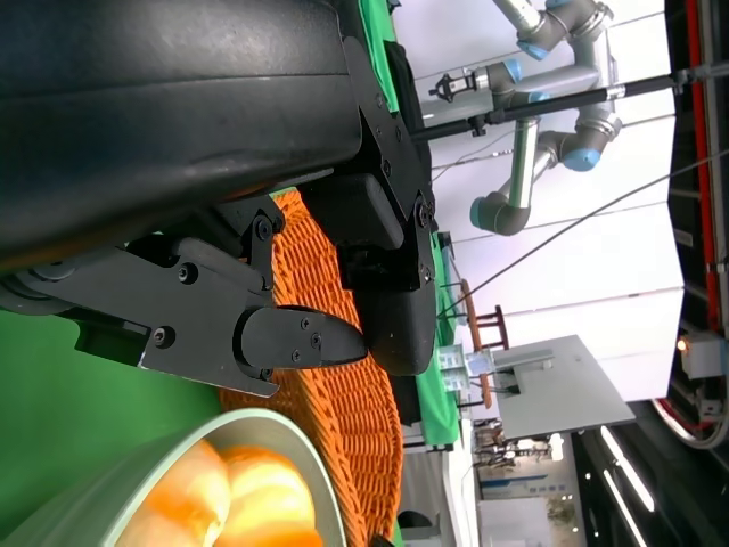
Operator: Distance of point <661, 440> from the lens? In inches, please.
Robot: About 185.3 in from the camera.
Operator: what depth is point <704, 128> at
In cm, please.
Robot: The camera is 344.8 cm from point <704, 128>.
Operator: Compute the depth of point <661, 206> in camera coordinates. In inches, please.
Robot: Looks like 73.2 in.
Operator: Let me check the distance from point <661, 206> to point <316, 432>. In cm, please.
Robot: About 205.6 cm apart.
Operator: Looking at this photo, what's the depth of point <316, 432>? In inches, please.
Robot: Roughly 10.9 in from the viewpoint.
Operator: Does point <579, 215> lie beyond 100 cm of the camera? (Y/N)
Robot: Y.
